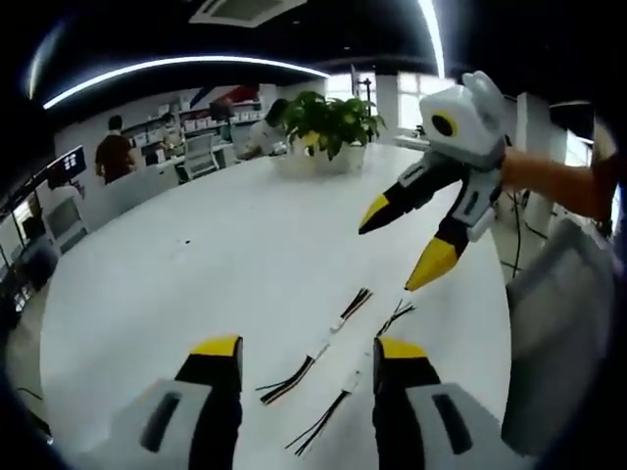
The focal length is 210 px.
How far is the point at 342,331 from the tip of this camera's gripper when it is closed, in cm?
10.9

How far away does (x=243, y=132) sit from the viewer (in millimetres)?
1831

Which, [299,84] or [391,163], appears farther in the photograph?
[299,84]

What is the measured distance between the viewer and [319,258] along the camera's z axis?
32.9cm

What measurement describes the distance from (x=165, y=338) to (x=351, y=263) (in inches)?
11.43

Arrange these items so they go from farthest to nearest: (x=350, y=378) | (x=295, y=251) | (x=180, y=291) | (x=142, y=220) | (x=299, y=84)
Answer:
(x=299, y=84), (x=142, y=220), (x=295, y=251), (x=180, y=291), (x=350, y=378)

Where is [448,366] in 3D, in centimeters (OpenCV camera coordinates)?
(14.5, 13.3, 15.6)

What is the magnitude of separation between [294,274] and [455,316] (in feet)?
0.771

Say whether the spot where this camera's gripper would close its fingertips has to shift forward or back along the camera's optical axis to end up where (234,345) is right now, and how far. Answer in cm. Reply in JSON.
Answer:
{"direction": "back", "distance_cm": 3.1}

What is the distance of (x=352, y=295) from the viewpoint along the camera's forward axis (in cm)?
26.1

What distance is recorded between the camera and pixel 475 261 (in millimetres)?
292

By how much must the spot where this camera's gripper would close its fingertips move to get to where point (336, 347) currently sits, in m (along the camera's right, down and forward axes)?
(0.027, 0.061, 0.074)

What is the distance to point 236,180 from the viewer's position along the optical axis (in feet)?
2.509

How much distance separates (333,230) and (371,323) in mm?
217

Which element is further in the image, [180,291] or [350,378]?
[180,291]

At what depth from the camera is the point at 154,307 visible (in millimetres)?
233

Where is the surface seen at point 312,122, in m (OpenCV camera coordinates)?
(-0.004, -0.395, 0.604)

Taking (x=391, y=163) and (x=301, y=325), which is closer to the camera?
(x=301, y=325)

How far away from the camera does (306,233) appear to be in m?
0.395

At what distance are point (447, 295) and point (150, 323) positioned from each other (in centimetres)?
42.3

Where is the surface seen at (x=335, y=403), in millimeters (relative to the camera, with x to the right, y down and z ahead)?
(20, 146, 144)

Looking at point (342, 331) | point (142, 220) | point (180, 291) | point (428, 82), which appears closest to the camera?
point (342, 331)

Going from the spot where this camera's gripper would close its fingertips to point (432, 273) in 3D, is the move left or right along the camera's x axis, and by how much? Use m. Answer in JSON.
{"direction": "right", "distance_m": 0.094}

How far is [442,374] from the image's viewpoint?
0.150 metres

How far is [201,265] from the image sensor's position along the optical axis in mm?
320

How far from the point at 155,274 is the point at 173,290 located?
0.259 ft

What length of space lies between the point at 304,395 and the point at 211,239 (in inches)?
13.66
